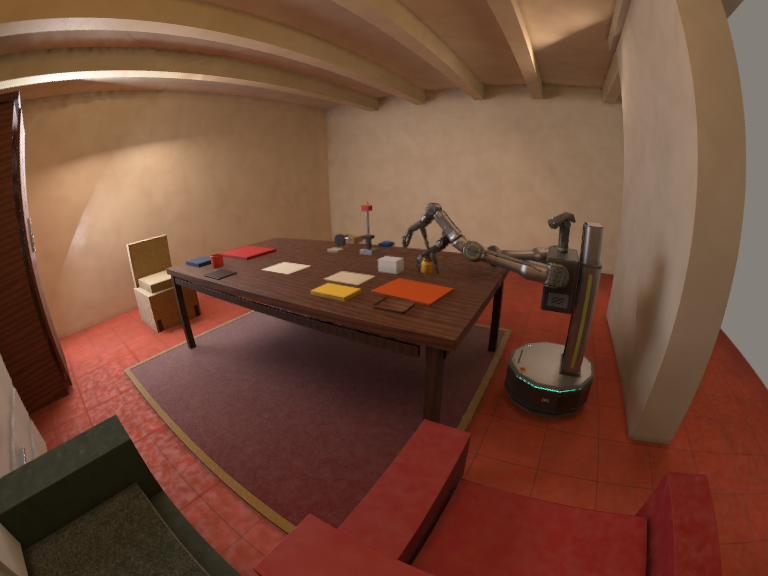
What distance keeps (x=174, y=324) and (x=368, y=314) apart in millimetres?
2849

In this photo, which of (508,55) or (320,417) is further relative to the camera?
(508,55)

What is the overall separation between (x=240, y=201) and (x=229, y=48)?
2720mm

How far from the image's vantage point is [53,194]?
2.28 meters

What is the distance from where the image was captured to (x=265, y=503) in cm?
118.2

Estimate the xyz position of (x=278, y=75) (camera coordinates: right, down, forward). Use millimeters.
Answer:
(-1423, -2867, 3526)

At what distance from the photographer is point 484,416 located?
1.77 m

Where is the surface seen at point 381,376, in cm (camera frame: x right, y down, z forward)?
(-1.8, 62.3, 220.8)

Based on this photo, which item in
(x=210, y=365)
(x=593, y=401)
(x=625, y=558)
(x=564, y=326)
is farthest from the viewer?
(x=564, y=326)

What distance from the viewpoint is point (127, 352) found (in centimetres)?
245.1

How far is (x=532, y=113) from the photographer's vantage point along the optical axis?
14.098 ft

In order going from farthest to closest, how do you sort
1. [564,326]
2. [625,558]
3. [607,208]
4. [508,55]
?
[607,208], [508,55], [564,326], [625,558]

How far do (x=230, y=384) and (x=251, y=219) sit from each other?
12.566 ft

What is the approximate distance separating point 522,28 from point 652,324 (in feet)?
8.65

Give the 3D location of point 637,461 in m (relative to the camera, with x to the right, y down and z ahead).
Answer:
(1.389, 0.951, 1.193)

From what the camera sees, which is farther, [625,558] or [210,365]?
[210,365]

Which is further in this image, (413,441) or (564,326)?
(564,326)

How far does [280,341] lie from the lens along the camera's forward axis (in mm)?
2725

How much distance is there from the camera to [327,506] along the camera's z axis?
1.20 meters

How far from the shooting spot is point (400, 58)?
11.496 feet

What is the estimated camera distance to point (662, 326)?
4.170 ft

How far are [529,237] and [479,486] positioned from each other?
4956 millimetres

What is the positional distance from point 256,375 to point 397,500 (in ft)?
6.13
